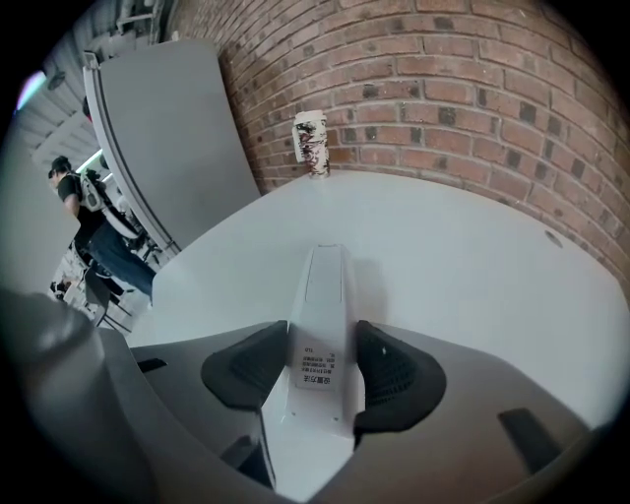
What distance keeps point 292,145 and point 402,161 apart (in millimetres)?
402

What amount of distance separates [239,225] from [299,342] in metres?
0.287

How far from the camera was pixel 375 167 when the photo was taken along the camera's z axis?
0.389m

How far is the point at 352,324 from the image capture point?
9.7cm

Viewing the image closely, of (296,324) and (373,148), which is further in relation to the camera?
(373,148)

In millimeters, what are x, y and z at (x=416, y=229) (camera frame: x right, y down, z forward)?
(141, -31, 201)

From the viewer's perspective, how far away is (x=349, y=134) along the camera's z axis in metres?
0.363

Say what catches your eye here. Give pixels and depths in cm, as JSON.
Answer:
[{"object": "slim white remote", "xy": [320, 295], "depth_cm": 10.2}]

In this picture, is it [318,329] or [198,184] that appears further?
[198,184]

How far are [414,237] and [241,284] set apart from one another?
246 millimetres

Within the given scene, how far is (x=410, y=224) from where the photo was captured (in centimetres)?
21.0

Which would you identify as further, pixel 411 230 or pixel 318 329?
pixel 411 230

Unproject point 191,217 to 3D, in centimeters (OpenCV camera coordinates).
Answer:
(-55.0, -14.1, 49.7)

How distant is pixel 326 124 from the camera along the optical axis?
1.235ft

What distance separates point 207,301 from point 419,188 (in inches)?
17.96

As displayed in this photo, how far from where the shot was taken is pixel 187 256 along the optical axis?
252 mm

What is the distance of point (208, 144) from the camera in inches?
17.36

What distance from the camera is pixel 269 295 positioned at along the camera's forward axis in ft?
0.539
